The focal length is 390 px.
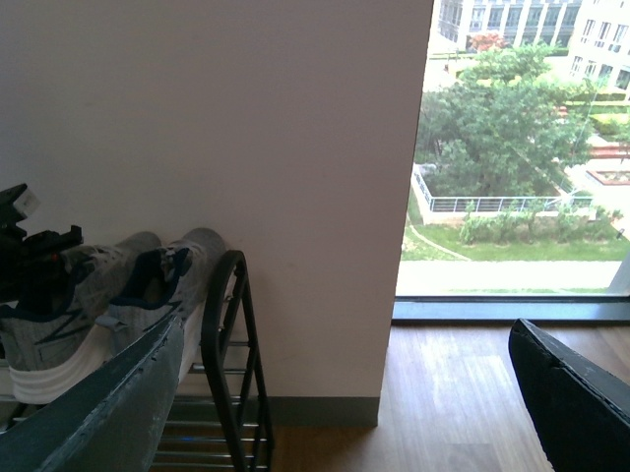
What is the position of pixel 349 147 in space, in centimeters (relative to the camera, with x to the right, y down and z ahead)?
(4.7, -12.5, 53.0)

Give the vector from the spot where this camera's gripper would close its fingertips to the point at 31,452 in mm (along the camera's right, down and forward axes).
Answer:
(-50, 9, -43)

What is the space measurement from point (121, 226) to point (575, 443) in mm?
640

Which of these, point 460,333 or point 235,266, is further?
point 460,333

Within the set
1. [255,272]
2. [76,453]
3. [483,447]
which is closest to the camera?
[76,453]

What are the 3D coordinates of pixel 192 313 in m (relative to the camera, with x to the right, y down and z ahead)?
(-0.142, 0.084, 0.452)

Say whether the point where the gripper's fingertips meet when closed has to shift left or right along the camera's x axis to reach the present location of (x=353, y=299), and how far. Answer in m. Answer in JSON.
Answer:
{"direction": "right", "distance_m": 0.059}

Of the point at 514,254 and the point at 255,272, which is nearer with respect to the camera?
the point at 255,272

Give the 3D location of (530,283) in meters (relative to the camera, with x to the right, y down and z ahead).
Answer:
(0.674, 0.135, 1.222)

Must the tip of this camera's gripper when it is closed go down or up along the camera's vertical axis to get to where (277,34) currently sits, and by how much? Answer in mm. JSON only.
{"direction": "up", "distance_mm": 264}

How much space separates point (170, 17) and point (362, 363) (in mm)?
657

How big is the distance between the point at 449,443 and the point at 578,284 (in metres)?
0.696

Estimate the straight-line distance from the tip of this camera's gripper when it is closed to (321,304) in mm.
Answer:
594

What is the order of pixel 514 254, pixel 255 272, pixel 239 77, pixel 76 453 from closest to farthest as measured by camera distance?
1. pixel 76 453
2. pixel 239 77
3. pixel 255 272
4. pixel 514 254

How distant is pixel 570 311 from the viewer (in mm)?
1207

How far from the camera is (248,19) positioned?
17.72 inches

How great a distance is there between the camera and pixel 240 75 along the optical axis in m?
0.483

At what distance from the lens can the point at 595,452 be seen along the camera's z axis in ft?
0.239

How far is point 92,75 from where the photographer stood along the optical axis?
489 millimetres

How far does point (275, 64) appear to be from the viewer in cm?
47.4

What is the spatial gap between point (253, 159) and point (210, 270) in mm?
164

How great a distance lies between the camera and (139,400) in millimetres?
77

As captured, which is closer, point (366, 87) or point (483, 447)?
point (366, 87)

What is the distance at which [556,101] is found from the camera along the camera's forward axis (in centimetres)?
88.0

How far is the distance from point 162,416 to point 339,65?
463 millimetres

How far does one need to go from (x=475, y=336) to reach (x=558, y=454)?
1.198 metres

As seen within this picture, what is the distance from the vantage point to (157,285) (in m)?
0.463
